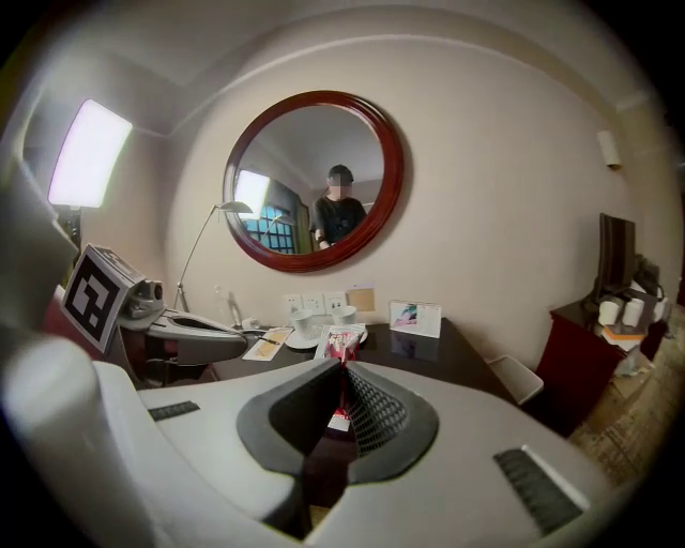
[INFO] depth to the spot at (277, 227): 0.604 metres
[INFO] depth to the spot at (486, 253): 0.488 metres
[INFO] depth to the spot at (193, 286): 0.770 metres
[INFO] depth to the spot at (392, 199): 0.502 metres
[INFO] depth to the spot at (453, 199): 0.479 metres
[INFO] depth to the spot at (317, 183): 0.548 metres
